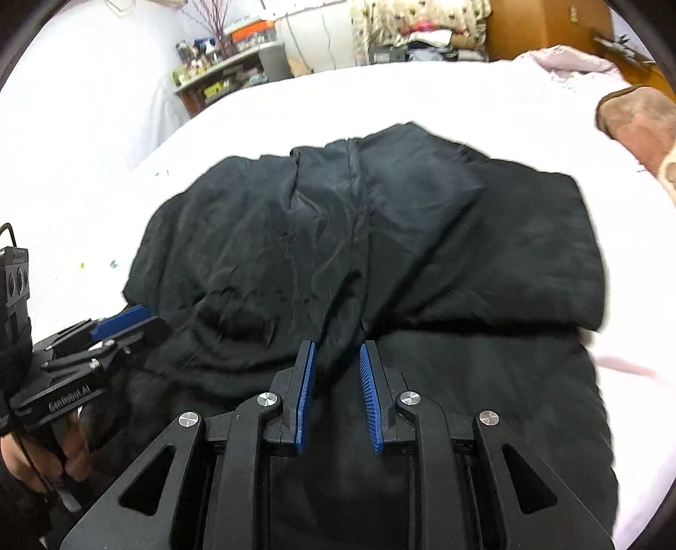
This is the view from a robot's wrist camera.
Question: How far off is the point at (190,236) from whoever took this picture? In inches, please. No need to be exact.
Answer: 7 inches.

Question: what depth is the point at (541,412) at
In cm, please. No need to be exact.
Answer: 10 centimeters.

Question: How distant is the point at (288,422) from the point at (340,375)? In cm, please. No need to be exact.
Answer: 8 centimeters.

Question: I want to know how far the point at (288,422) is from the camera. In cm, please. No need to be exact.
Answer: 7 centimeters.

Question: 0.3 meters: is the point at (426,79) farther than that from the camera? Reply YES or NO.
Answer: YES.

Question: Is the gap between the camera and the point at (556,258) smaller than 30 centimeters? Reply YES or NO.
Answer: YES.

